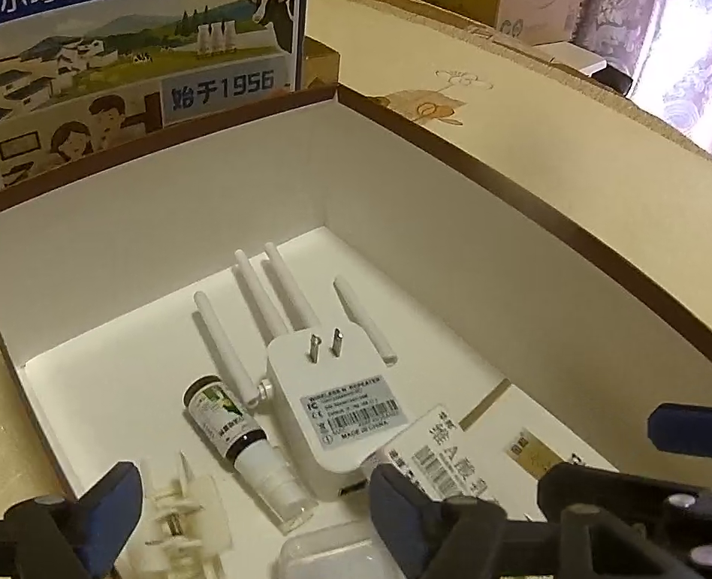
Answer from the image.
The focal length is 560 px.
3D dist the spot at (266, 320) to the spot at (357, 423)	0.109 metres
camera range to the spot at (128, 234)	0.299 metres
estimated depth of the spot at (682, 575)	0.066 metres
the spot at (170, 39) or the spot at (644, 400) farther away	the spot at (170, 39)
viewer distance to the spot at (266, 320)	0.343 metres
